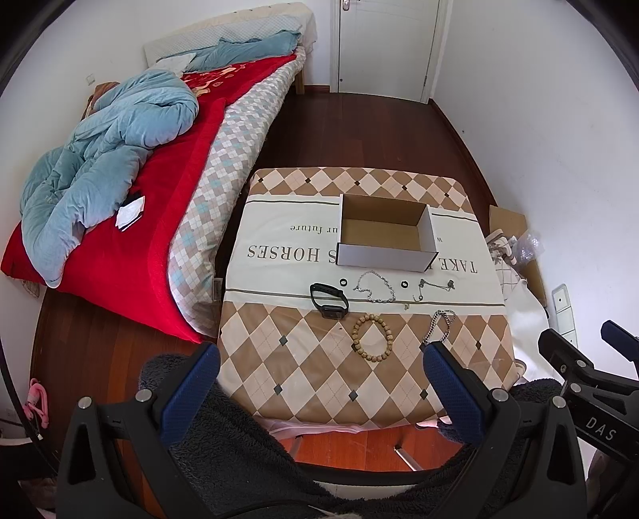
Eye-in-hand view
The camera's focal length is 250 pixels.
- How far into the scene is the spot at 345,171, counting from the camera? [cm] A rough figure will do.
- Looking through the camera, the spot at 345,171 is about 60 centimetres away.
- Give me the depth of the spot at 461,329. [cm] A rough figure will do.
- In camera coordinates, the spot at 461,329 has a depth of 40 centimetres.
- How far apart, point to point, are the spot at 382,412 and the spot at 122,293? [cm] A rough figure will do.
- distance from the spot at 382,412 to the spot at 122,293 is roughly 66 centimetres
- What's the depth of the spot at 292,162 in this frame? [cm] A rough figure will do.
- The range from the camera to the spot at 292,162 is 130 centimetres.
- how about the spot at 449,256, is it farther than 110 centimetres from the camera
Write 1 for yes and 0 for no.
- 0
